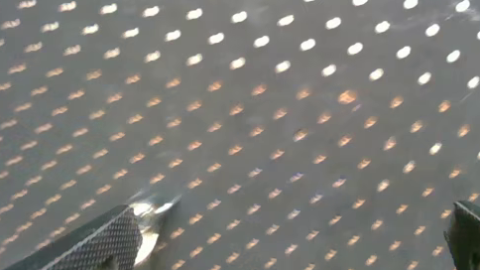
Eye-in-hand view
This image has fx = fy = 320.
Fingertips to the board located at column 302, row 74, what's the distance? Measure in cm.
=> 11.0 cm
